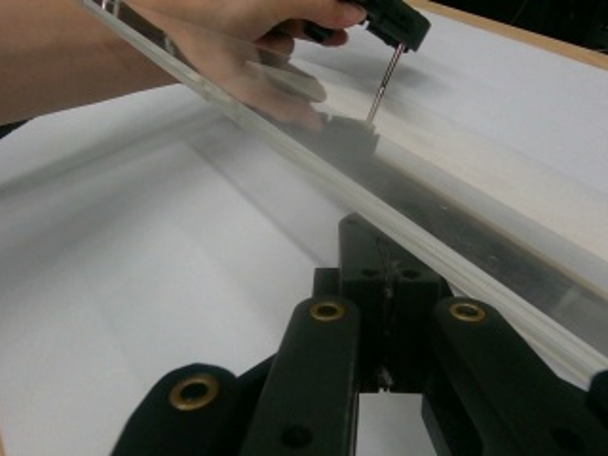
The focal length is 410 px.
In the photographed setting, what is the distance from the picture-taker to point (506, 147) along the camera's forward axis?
296 millimetres

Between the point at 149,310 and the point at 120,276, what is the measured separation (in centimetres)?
3.4

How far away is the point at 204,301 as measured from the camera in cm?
22.9

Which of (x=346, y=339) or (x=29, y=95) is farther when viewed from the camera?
(x=29, y=95)

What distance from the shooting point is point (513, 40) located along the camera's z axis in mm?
418

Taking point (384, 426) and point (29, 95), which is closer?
point (384, 426)

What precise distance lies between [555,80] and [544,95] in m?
0.033

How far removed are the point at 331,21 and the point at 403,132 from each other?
9.5 centimetres

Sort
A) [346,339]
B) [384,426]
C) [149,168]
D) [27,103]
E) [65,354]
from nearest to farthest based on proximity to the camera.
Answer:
[346,339] → [384,426] → [65,354] → [27,103] → [149,168]

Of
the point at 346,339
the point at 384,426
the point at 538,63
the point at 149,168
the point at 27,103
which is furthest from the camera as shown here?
the point at 538,63

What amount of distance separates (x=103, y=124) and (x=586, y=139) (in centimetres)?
39.1

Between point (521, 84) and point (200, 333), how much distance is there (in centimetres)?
33.9

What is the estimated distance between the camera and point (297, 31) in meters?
0.300

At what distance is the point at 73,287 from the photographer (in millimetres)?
244

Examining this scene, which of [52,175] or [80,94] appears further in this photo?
[52,175]

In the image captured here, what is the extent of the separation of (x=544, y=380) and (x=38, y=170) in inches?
14.44

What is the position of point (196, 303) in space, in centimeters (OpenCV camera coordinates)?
(-5.8, 4.1, 22.8)

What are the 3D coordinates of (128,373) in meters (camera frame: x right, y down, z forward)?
(-0.084, 0.070, 0.204)

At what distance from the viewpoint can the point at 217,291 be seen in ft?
0.762

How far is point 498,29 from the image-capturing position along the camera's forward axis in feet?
1.548

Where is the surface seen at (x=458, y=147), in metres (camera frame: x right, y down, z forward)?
(0.115, -0.060, 0.299)

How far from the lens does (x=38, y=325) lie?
22.8 centimetres

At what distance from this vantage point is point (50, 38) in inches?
9.13
